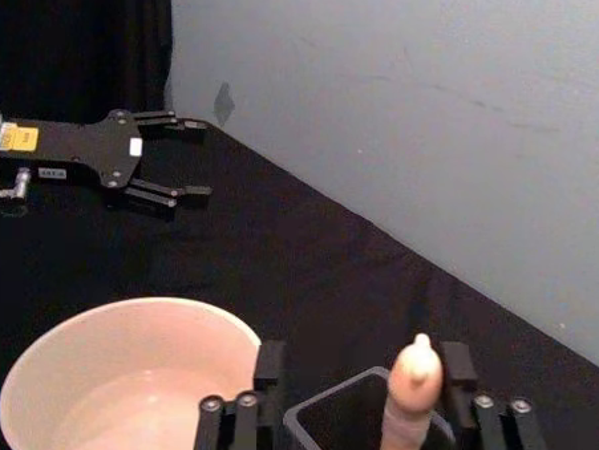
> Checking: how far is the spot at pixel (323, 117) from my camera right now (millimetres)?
The camera is 663 mm from the spot at pixel (323, 117).
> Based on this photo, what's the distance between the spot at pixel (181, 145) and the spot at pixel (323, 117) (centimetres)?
Looks like 25.9 cm.
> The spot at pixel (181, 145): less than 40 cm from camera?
Nope
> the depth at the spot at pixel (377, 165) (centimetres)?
60.0 cm, roughly.
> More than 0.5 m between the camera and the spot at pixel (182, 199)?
Nope
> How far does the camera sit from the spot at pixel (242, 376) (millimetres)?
It's about 319 mm away.
